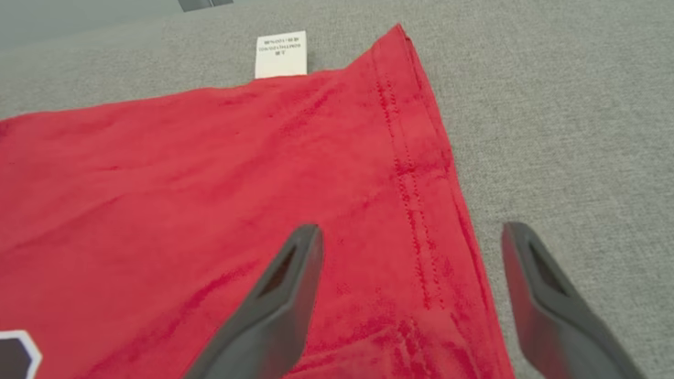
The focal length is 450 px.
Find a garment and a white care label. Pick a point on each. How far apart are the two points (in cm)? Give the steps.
Garment: pixel (43, 246), depth ≈ 17.2 cm
White care label: pixel (279, 48), depth ≈ 24.3 cm
Offset across the image ≈ 12.4 cm
Depth offset = 24.3 - 17.2 = 7.1 cm
Distance = √(offset across the image² + depth offset²) = √(12.4² + 7.1²) = 14.3 cm
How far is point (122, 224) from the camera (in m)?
0.174
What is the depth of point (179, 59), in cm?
27.3
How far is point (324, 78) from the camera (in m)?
0.222
